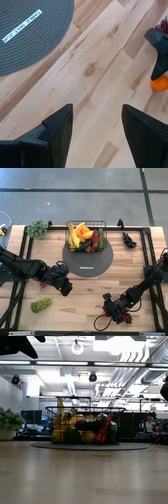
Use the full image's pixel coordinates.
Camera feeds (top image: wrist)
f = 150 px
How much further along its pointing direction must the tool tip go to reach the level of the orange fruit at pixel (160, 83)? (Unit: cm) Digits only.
23
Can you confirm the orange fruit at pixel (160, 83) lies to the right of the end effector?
Yes.
